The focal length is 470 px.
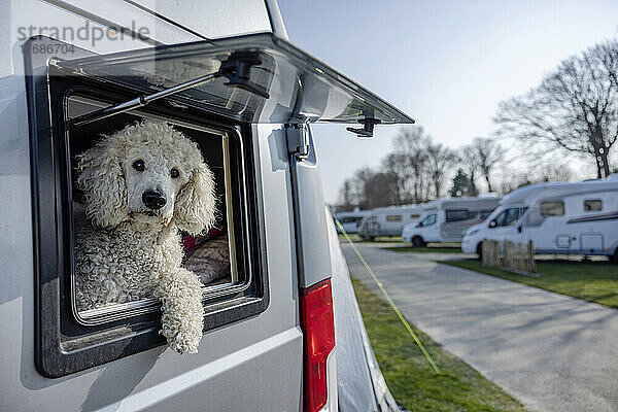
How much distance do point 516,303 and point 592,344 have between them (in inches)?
111

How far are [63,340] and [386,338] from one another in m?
5.65

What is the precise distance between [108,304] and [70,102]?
22.6 inches

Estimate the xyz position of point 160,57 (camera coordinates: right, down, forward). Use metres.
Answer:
(-0.35, -0.35, 1.10)

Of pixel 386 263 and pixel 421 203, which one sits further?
pixel 421 203

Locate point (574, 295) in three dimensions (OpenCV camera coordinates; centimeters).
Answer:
(524, 176, 924)

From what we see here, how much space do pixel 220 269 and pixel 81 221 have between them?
58 cm

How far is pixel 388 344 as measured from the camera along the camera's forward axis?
236 inches

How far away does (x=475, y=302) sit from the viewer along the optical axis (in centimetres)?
889

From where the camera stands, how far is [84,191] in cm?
150

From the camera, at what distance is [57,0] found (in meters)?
1.08

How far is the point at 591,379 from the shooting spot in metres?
4.66

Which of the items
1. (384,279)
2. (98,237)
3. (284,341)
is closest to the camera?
(98,237)

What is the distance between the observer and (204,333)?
4.77ft

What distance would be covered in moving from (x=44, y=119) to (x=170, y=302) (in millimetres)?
606

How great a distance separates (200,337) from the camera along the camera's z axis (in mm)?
1380

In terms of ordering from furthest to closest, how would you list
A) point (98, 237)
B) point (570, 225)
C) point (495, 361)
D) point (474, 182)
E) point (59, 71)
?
point (474, 182)
point (570, 225)
point (495, 361)
point (98, 237)
point (59, 71)

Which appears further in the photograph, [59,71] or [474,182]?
[474,182]

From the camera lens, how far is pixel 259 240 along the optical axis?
174 centimetres

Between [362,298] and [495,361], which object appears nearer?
[495,361]

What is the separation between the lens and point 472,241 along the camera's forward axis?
1783cm

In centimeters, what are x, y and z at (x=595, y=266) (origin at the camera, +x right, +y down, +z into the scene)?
(878, 184, 1432)

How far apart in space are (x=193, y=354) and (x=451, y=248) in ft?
79.5
